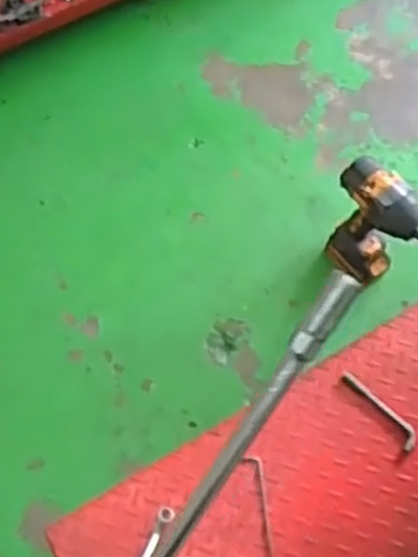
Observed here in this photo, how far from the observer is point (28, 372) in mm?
1401

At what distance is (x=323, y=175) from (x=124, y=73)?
497mm

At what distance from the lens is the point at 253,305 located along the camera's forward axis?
1.47 m

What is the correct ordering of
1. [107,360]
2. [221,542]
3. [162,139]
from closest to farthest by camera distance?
[221,542] < [107,360] < [162,139]

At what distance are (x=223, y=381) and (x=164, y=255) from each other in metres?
0.27

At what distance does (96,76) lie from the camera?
1652 mm

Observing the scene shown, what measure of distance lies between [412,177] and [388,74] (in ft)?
0.93

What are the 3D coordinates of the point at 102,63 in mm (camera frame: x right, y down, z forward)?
(-238, -484, 1665)

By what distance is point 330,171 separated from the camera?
161.1 cm

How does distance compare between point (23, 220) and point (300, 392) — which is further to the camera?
point (23, 220)

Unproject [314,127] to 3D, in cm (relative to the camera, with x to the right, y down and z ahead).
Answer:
(22.9, -32.9, 165.8)

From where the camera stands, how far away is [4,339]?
1429 mm

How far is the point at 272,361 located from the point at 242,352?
0.06 m

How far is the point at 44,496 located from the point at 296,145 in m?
0.86

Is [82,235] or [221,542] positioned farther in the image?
[82,235]

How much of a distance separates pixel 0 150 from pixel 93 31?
1.223 ft

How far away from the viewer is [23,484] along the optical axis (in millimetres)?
1333

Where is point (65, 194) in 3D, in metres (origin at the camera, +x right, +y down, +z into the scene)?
(-0.298, -0.173, 1.559)

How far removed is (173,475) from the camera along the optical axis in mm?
1185

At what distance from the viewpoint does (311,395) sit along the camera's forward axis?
1.24m

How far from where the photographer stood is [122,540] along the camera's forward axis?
1.14 metres

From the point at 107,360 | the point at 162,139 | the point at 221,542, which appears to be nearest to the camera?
the point at 221,542

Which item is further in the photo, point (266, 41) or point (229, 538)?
point (266, 41)
